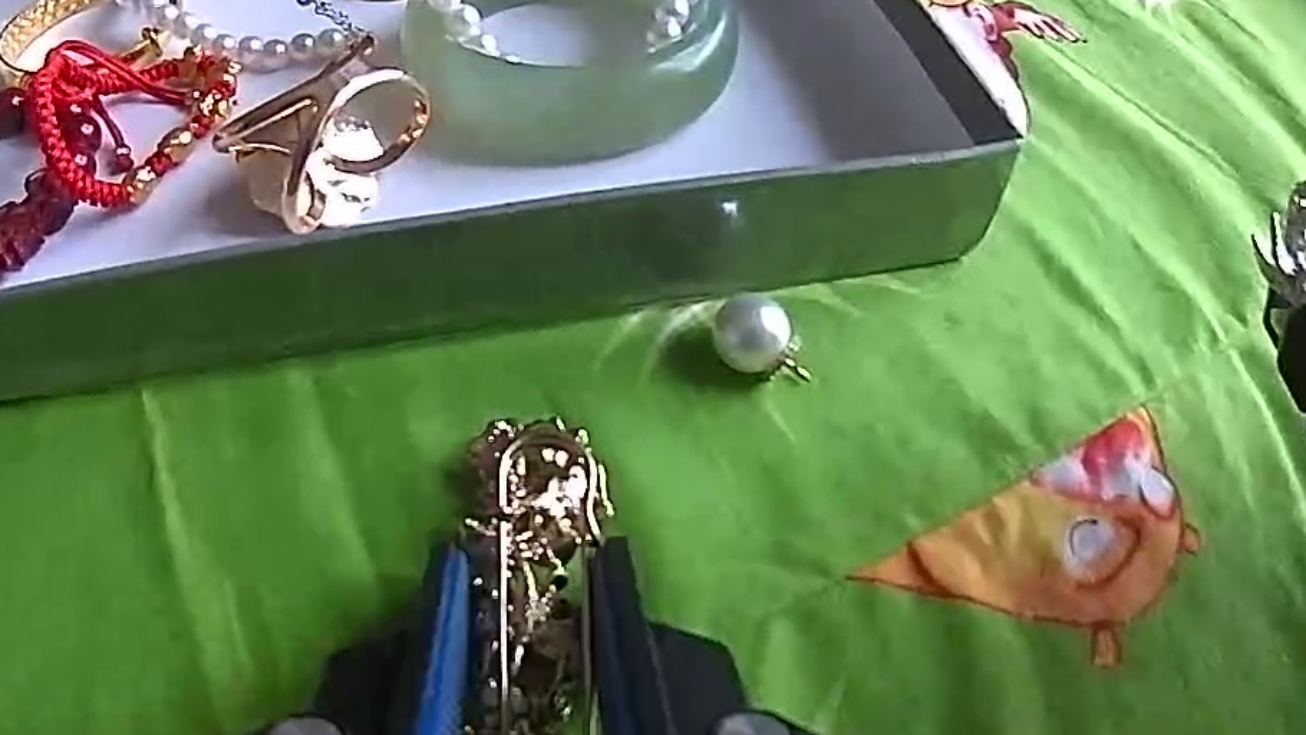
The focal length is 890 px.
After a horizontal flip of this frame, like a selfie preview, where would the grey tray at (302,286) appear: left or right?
right
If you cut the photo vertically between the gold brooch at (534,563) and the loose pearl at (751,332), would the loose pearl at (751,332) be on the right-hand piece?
yes
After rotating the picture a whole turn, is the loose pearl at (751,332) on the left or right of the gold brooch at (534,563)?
right
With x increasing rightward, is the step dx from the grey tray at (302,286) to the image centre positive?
yes
